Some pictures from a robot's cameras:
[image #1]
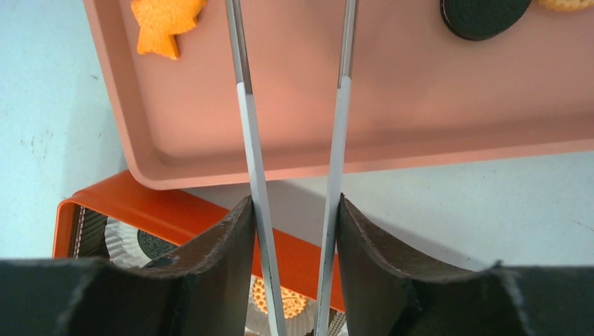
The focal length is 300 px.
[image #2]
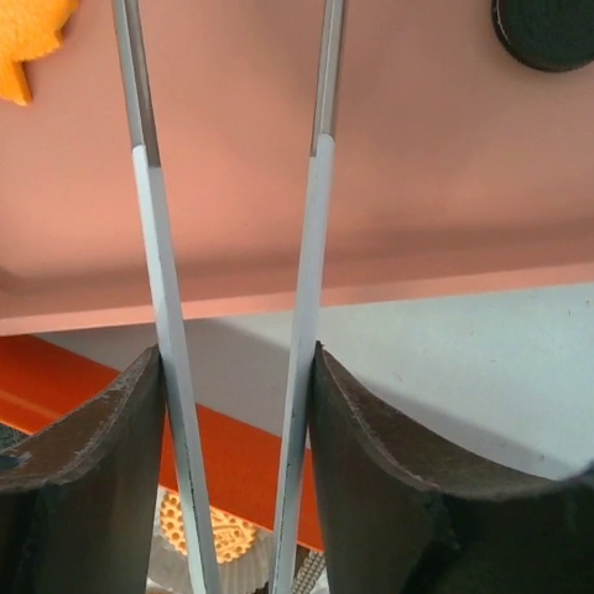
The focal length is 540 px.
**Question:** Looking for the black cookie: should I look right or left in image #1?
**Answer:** right

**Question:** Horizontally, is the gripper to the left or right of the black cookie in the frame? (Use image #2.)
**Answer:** left

